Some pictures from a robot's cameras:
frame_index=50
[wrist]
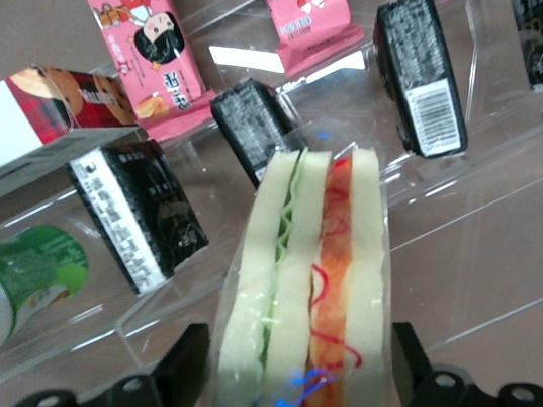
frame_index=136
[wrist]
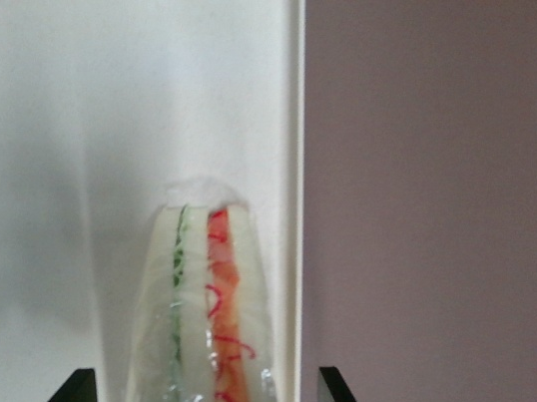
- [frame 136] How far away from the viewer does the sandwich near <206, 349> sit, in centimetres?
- Approximately 13.7 cm.
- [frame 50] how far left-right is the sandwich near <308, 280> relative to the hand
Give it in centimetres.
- Right 0.3 cm.
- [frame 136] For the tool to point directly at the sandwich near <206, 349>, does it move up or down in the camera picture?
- Up.
